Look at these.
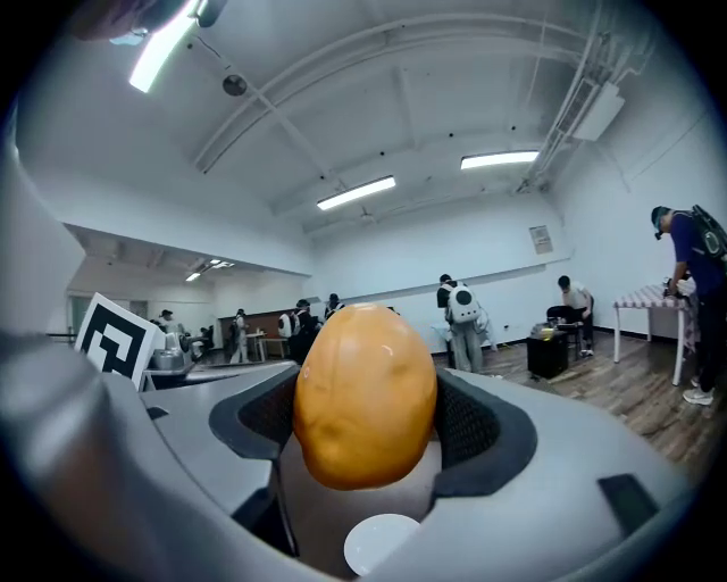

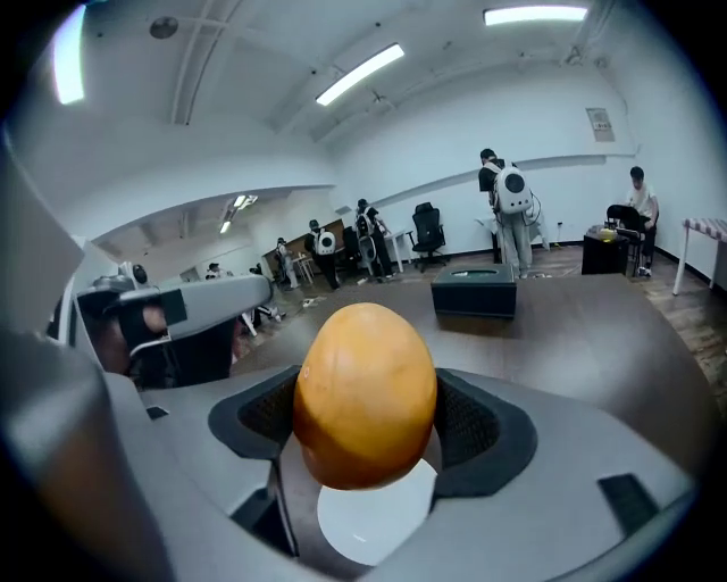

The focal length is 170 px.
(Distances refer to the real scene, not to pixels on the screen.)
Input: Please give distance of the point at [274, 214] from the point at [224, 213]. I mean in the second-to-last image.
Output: Approx. 119 cm
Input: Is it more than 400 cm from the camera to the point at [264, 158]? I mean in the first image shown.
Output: No
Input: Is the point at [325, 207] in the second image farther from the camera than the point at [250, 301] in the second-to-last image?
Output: No
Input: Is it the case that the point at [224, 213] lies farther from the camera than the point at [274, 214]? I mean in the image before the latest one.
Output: No
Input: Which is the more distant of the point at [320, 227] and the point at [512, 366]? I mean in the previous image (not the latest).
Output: The point at [320, 227]
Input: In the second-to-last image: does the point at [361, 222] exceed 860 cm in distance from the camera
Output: No
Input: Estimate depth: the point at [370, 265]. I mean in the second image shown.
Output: Approx. 376 cm
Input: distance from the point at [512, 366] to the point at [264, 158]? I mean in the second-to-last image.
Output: Approx. 501 cm
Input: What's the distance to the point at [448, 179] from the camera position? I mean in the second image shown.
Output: Approx. 271 cm
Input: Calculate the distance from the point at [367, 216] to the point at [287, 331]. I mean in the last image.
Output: Approx. 279 cm
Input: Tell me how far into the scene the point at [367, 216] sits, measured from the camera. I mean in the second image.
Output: Approx. 305 cm
